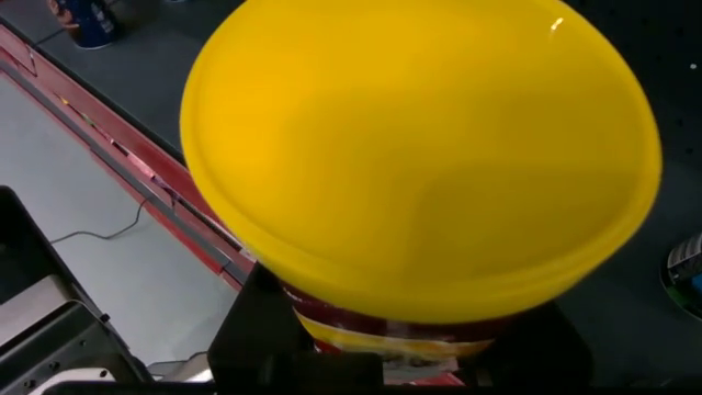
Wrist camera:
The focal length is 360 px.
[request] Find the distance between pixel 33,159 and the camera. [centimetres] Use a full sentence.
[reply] Pixel 33,159 appears at a camera distance of 162.6 cm.
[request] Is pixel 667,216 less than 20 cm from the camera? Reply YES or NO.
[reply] NO
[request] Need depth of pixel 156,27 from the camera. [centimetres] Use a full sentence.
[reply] Pixel 156,27 lies at roughly 51.4 cm from the camera.
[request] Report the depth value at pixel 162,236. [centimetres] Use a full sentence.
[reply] Pixel 162,236 lies at roughly 137.7 cm from the camera.
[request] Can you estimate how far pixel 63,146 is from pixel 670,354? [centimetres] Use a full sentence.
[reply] Pixel 670,354 and pixel 63,146 are 210.2 cm apart.
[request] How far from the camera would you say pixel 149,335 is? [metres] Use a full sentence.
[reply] In camera coordinates, pixel 149,335 has a depth of 1.217 m.
